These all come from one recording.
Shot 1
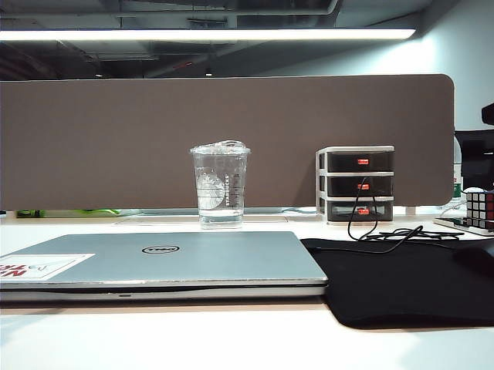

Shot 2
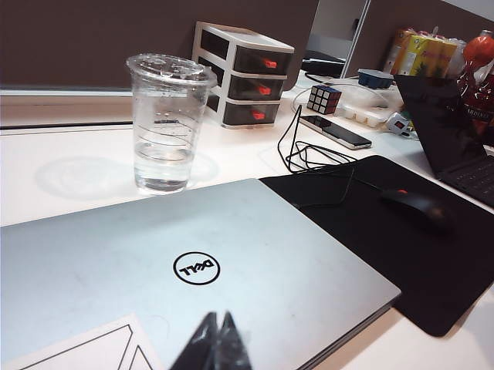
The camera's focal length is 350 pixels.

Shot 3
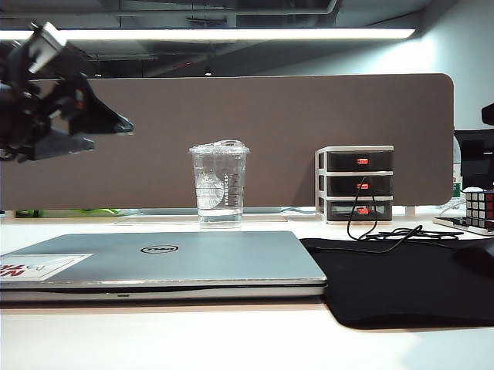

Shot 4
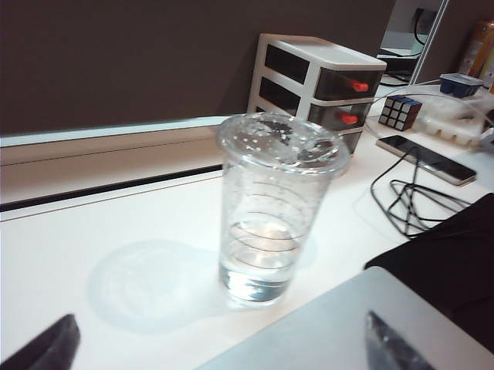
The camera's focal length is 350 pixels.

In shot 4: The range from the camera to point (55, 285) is 28.1 centimetres.
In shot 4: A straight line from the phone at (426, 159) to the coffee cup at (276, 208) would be 48.4 centimetres long.
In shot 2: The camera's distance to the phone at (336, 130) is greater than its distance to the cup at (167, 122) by 40.4 centimetres.
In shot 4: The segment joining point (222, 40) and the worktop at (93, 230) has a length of 33.8 centimetres.
